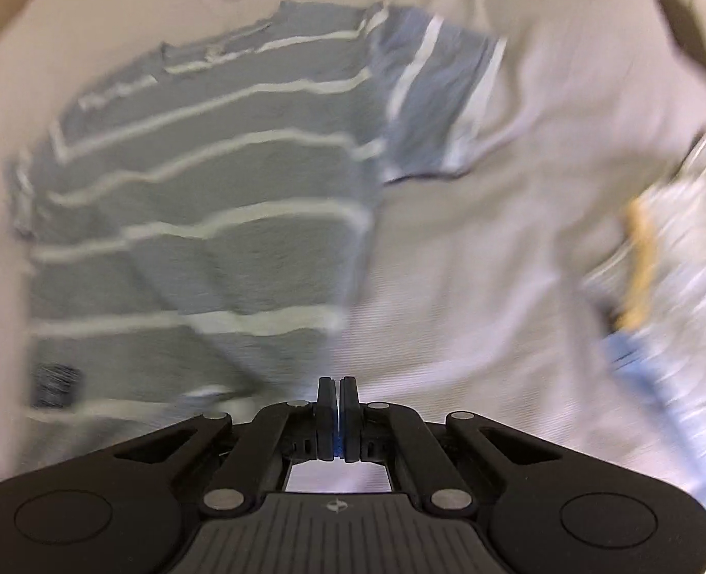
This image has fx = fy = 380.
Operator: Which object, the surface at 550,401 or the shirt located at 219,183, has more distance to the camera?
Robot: The shirt located at 219,183
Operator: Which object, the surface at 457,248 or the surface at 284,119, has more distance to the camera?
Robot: The surface at 284,119
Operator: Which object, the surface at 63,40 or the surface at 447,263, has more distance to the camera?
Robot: The surface at 63,40
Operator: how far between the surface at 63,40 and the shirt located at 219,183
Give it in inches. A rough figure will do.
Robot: 22 inches
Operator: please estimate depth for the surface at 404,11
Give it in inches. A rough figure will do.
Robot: 12 inches
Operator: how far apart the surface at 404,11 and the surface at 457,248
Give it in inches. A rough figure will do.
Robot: 10 inches
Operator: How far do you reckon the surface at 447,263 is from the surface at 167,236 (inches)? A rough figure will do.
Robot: 8 inches
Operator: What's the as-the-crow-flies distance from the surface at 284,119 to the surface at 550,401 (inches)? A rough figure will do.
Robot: 12 inches
